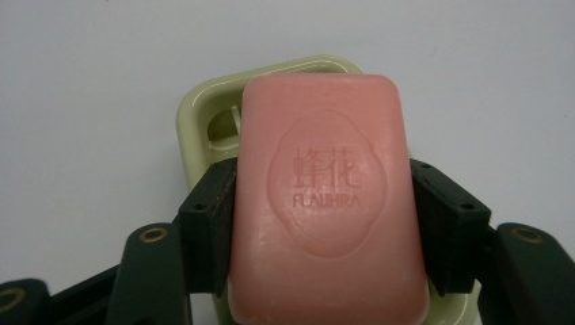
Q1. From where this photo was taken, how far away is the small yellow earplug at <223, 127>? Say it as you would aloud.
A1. No small yellow earplug in this image

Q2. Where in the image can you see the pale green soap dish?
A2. <205, 118>

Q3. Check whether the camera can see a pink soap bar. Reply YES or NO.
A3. YES

